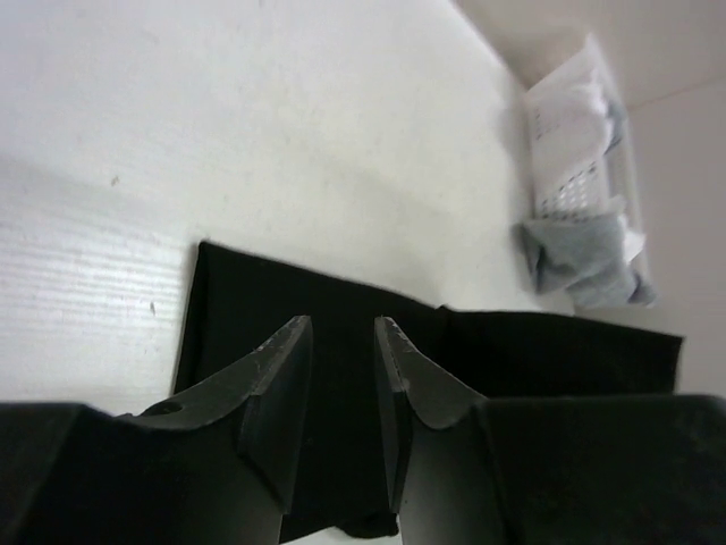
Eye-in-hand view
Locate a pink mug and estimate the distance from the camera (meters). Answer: I can't spot any pink mug.
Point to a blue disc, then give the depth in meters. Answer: I can't answer that: there isn't a blue disc in the photo.
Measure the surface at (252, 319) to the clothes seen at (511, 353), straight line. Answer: That's roughly 0.195 m.
